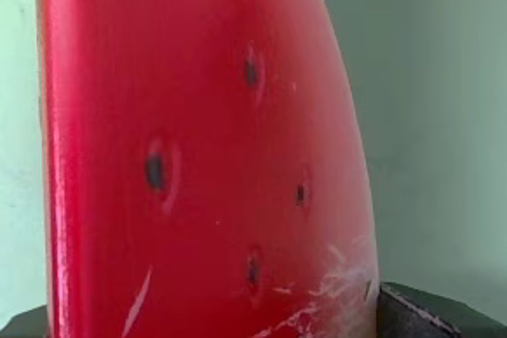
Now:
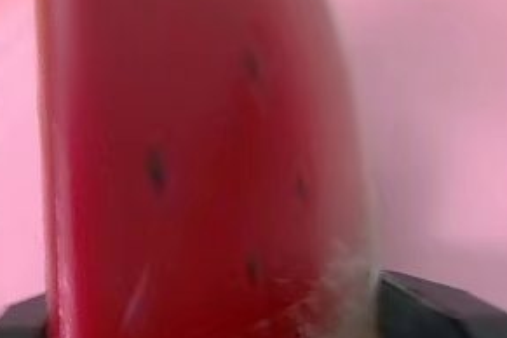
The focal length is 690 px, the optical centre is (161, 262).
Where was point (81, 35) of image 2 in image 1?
moved
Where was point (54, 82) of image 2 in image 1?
moved
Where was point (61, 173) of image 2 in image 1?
moved
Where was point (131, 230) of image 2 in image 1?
moved
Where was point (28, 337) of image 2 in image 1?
on the gripper
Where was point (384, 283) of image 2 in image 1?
on the gripper
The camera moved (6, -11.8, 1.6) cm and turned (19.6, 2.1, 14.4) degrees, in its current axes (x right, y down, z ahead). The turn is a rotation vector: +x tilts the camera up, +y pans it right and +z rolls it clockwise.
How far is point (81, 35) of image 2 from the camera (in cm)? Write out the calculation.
In image 1: it moved, so can't triangulate
Depth ≈ 6.1 cm
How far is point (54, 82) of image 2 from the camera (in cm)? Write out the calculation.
In image 1: it moved, so can't triangulate
Depth ≈ 6.1 cm
